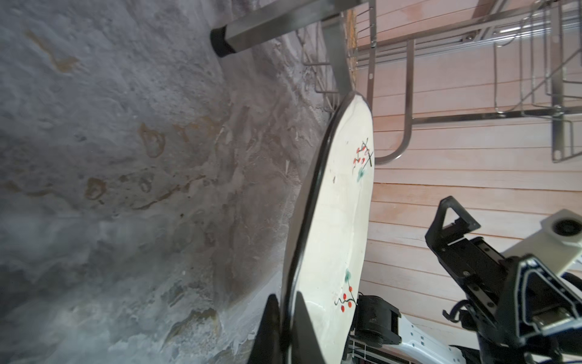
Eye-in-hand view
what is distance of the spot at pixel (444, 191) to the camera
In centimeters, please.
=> 69.6 centimeters
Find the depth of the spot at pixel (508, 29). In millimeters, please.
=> 625 millimeters
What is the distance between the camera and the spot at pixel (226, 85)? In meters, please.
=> 0.154 meters
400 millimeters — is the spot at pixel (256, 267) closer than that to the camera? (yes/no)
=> Yes
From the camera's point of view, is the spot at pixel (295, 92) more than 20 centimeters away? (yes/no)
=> Yes
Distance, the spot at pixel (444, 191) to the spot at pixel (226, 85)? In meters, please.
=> 0.806 meters
